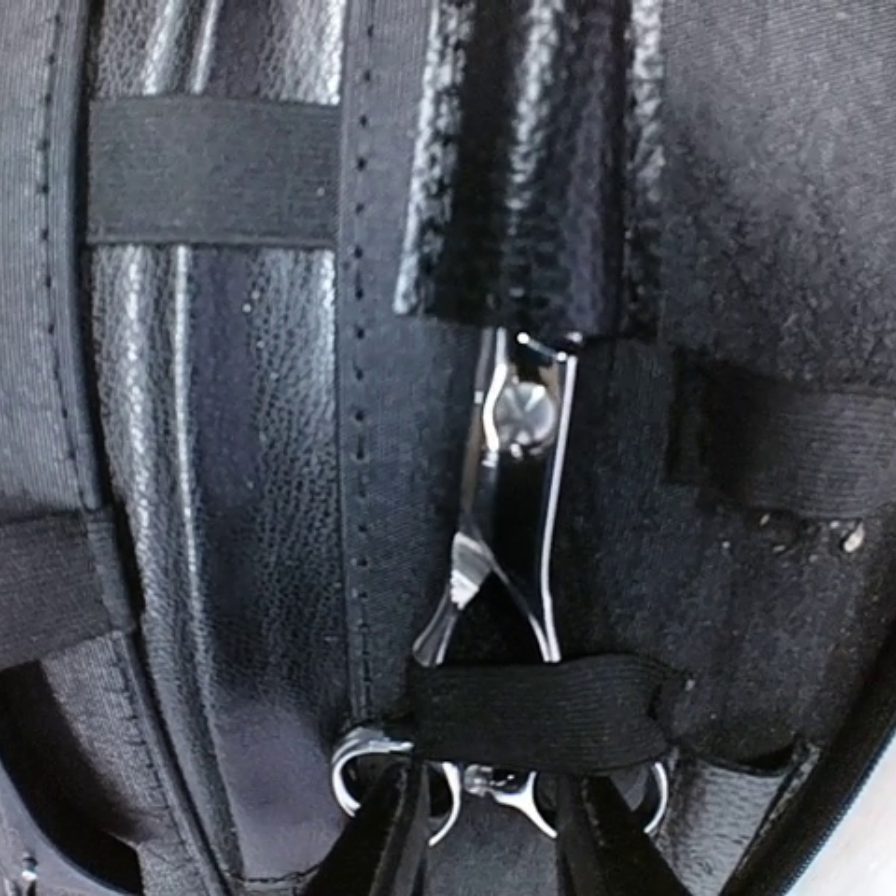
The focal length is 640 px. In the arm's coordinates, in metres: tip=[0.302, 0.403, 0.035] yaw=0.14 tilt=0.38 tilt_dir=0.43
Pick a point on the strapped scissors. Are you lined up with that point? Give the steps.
Strapped scissors: at (525, 378)
Going straight down, the gripper lands at: (493, 783)
Offset right in the picture ≈ 0.005 m
Offset up in the picture ≈ 0.065 m
Picture right, in the arm's axes = (cos(yaw), sin(yaw)) = (cos(0.14), sin(0.14)) = (0.990, 0.140)
Picture up, in the arm's axes = (-sin(yaw), cos(yaw)) = (-0.140, 0.990)
Move = offset right × picture right + offset up × picture up = 0.005 × (0.990, 0.140) + 0.065 × (-0.140, 0.990) = (-0.004, 0.065) m
Goal = tip + move = (0.302, 0.403) + (-0.004, 0.065) = (0.298, 0.468) m
Length of the move = √((-0.004)² + 0.065²) = 0.065 m
Lined up (within 0.02 m)? 0.065 ≥ 0.02, so no
